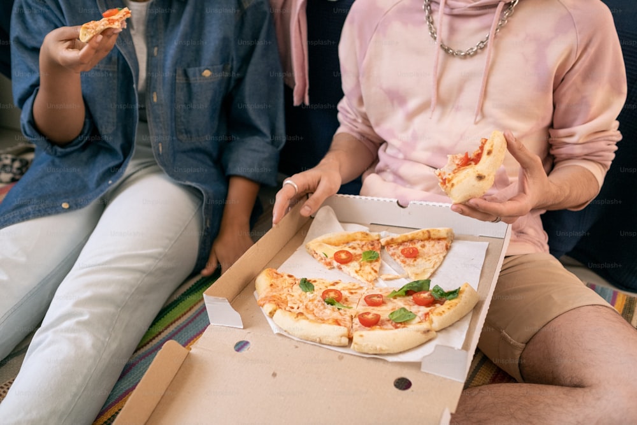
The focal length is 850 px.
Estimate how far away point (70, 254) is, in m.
1.566
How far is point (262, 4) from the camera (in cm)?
169.6
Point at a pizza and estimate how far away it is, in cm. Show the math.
Pixel: (362, 310)
Endpoints: (258, 304), (469, 312)
Size in the image = √((469 − 258)² + (312 − 304)²) = 211 px
Physical size ≈ 29.0 cm
Distance from the camera = focal length × physical size / size in the image = 850 × 29.0 / 211 = 116.8 cm
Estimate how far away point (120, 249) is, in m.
1.504
